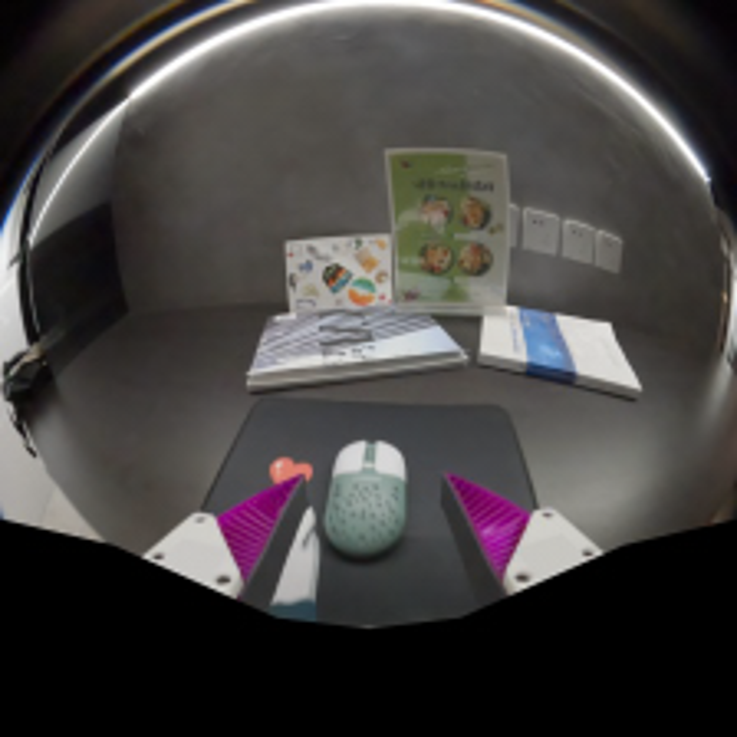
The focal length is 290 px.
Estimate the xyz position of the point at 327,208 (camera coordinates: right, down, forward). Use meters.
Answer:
(-0.085, -0.323, 0.519)

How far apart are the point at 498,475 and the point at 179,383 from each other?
1.458ft

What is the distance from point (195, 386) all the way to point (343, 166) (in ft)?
1.589

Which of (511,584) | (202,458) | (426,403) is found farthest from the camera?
(426,403)

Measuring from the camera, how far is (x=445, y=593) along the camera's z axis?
146 mm

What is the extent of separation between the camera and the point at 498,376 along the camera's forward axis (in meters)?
0.375

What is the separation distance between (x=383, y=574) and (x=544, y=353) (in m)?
0.373

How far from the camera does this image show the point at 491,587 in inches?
2.45

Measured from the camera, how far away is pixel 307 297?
1.832ft

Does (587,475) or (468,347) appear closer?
(587,475)

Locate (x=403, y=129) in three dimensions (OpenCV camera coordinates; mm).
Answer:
(66, -460, 409)

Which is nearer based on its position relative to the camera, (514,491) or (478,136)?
(514,491)

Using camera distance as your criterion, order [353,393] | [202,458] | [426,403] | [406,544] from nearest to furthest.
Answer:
[406,544] < [202,458] < [426,403] < [353,393]

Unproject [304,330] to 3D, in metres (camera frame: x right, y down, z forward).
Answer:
(-0.110, -0.063, 0.478)

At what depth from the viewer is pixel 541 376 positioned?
365 millimetres

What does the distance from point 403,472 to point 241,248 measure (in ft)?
1.983

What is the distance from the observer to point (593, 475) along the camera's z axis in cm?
21.4

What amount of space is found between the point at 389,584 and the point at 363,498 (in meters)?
0.069

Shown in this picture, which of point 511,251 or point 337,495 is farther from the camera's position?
point 511,251

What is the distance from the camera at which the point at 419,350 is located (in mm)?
412

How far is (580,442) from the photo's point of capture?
256 mm

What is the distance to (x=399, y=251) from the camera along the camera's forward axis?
1.585ft

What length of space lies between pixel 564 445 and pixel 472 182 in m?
0.423
